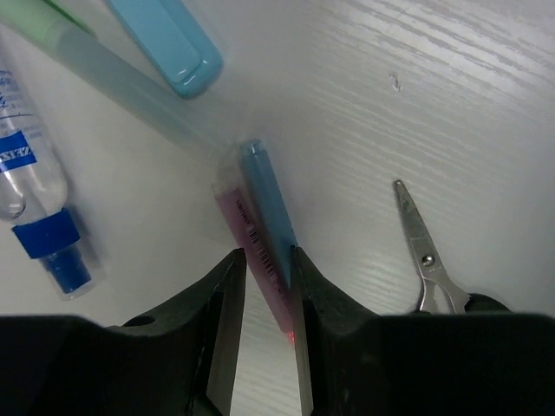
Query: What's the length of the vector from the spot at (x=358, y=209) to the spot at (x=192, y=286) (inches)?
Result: 3 in
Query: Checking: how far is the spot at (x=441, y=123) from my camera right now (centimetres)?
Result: 14 cm
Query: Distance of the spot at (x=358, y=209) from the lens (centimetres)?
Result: 15 cm
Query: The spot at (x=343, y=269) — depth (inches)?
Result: 6 in
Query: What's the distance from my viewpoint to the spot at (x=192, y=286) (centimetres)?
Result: 10 cm
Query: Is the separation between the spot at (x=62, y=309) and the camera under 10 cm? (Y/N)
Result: N
